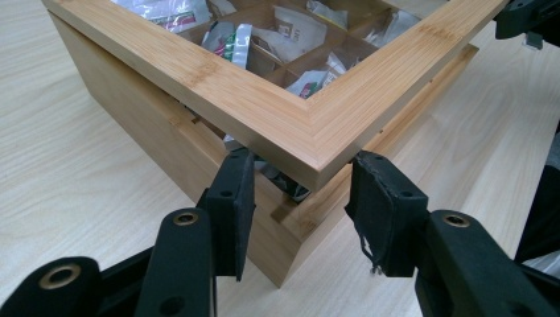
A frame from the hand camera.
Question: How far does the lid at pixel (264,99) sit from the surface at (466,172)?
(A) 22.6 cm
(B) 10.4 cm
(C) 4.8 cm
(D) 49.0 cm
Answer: (A)

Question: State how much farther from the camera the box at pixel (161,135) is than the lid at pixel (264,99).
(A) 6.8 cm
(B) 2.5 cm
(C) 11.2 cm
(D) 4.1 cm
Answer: (A)

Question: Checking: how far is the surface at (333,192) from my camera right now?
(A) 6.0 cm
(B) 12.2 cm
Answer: (B)

